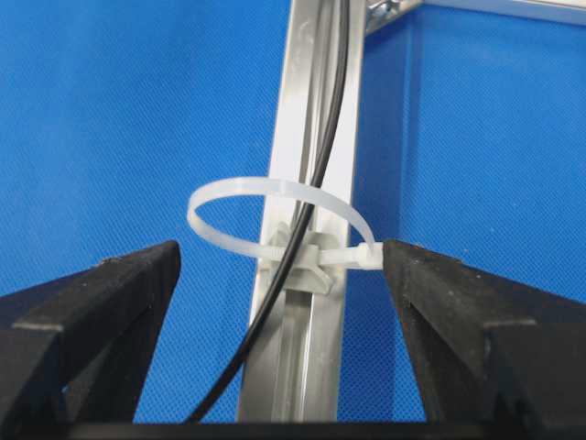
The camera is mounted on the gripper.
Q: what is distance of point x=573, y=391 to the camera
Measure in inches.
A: Point x=573, y=391 sits about 2.7 inches away.
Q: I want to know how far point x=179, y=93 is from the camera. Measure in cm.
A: It's 24.9 centimeters away.
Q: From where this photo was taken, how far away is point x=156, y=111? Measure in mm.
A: It's about 245 millimeters away.
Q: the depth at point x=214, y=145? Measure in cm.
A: It's roughly 24.0 centimeters from the lens.
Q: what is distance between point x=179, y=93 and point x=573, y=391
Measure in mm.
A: It comes to 210 millimeters.
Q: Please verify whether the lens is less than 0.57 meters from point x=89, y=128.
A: Yes
